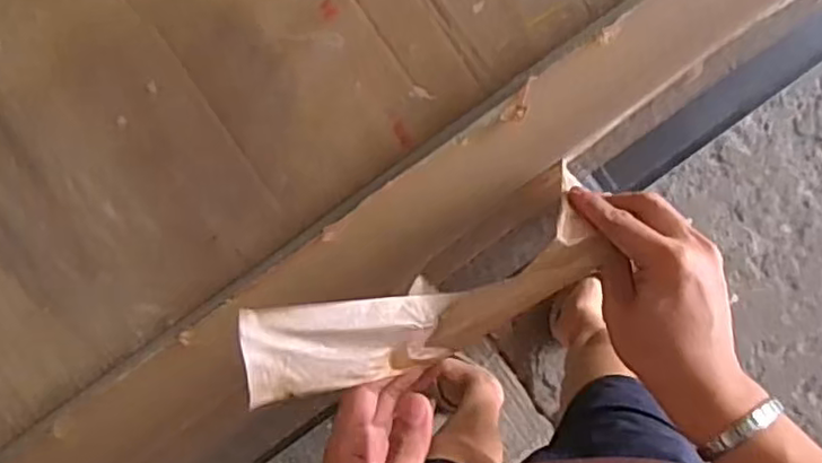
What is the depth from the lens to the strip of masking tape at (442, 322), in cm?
41.8
